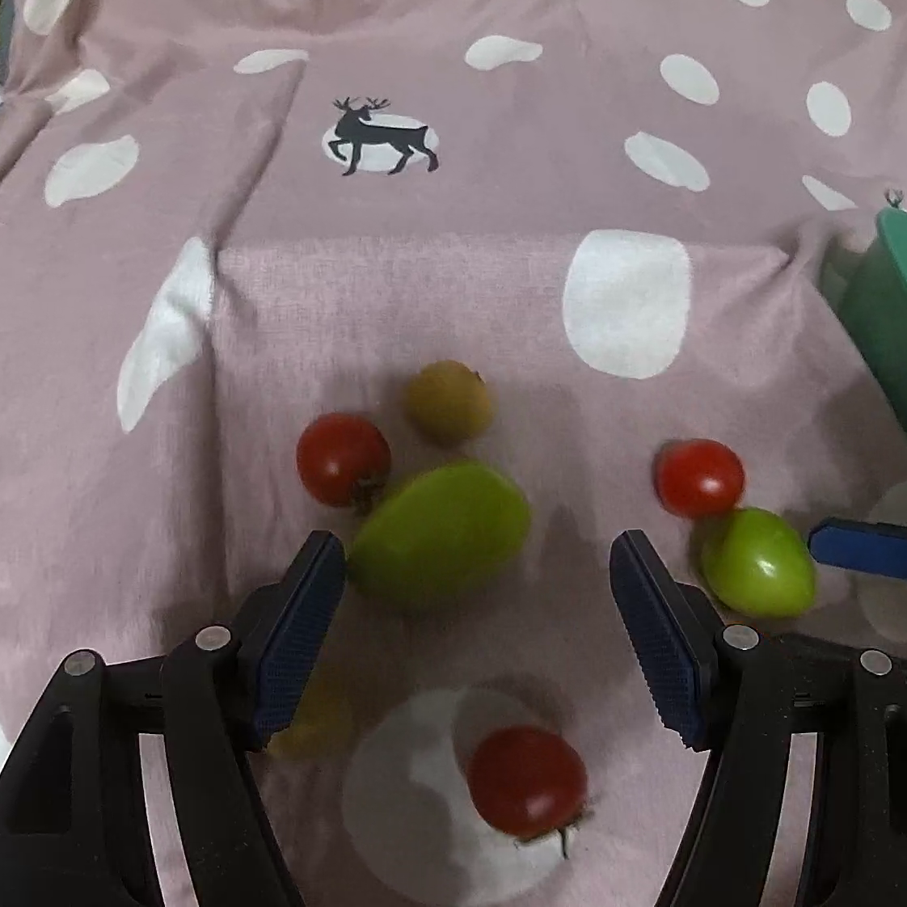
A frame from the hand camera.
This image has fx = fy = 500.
Please check if the yellowish fruit at [448, 402]'s width goes beyond 1 cm.
Yes.

Find the distance between the pink dotted cloth at [406, 277] and the large green fruit at [442, 536]. Give it in centimetres.
Close to 9.6 cm.

Is it the large green fruit at [442, 536] or the yellowish fruit at [448, 402] that's farther from the camera?
The yellowish fruit is deeper.

